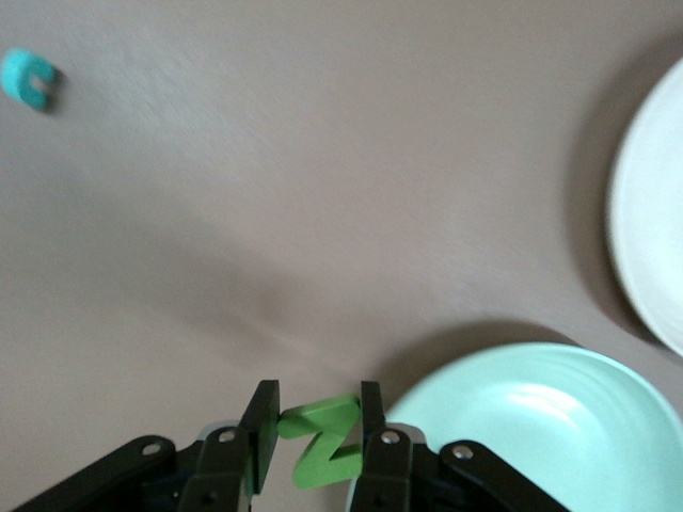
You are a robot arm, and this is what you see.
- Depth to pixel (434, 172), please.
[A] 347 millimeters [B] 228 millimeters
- [B]
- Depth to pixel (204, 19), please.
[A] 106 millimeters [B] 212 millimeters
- [B]
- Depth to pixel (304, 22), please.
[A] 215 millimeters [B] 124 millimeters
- [A]
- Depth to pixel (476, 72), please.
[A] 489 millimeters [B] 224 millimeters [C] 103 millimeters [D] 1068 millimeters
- [B]
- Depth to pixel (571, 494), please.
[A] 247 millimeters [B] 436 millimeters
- [A]
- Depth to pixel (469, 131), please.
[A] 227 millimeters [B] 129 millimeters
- [A]
